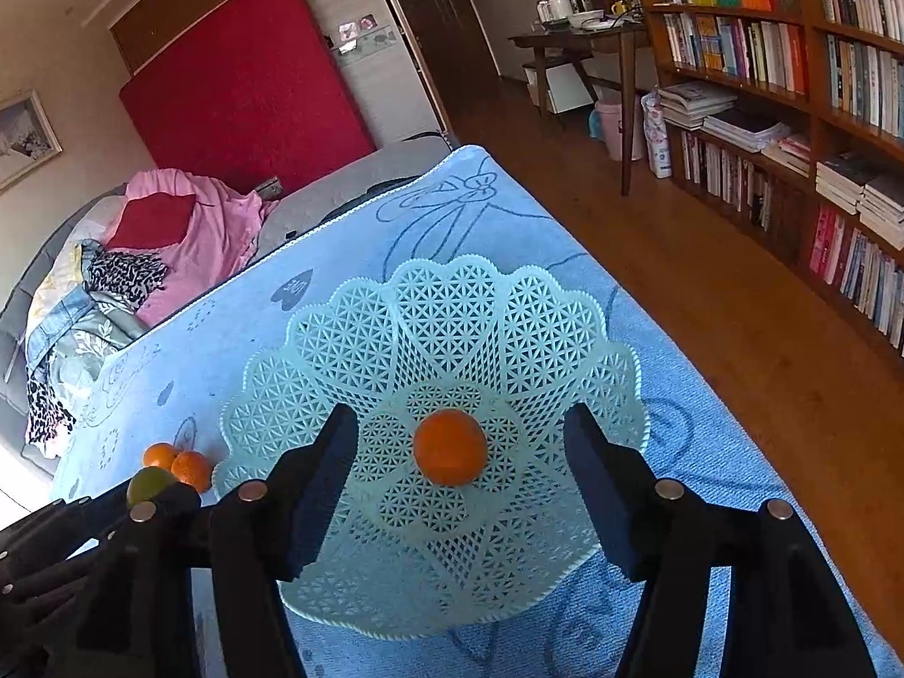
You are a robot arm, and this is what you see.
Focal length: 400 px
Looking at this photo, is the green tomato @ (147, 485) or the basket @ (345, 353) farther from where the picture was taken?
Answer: the basket
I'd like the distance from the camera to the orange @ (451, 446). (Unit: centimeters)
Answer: 19.1 cm
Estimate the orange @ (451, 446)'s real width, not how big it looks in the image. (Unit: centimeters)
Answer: 3.8 cm
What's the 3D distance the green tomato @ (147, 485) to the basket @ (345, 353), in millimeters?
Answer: 158 mm
